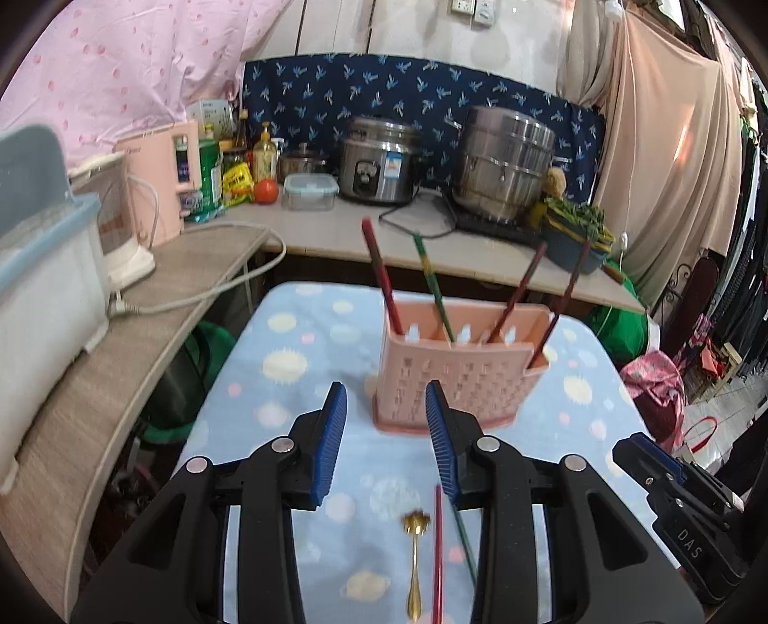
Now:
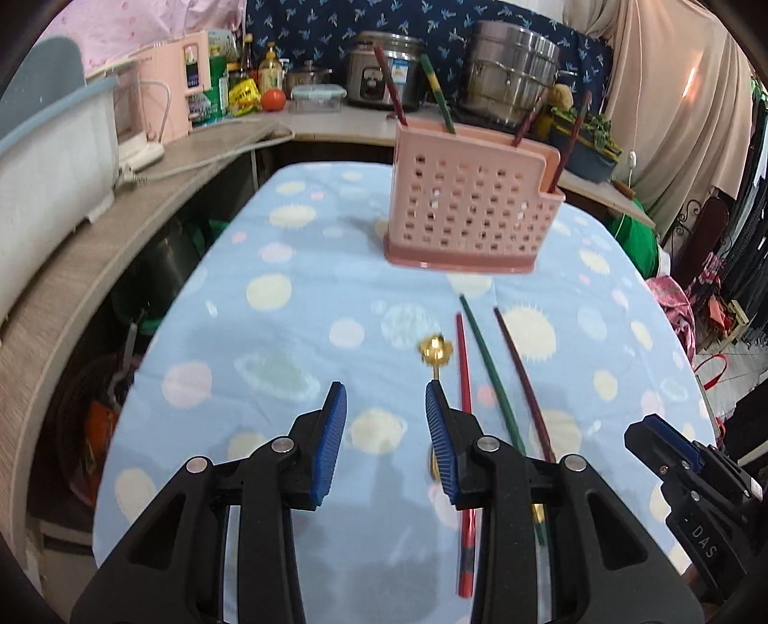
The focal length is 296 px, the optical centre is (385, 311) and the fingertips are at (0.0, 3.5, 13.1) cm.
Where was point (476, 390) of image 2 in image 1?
[448, 552]
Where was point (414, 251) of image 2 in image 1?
[401, 425]
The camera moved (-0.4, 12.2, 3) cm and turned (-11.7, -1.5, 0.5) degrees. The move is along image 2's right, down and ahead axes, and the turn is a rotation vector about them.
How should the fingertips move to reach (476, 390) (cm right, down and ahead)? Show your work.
Same point in image 1: (448, 552)
Lens distortion: too large to triangulate
Depth by eye ≈ 22.3 cm
Right of the camera ≈ 7.3 cm
Down from the camera ≈ 6.4 cm
Offset = (right, down, depth) - fingertips = (7.3, 6.4, 22.3) - (0.0, 3.5, 13.1) = (7.3, 2.9, 9.2) cm
Between the fingers? no
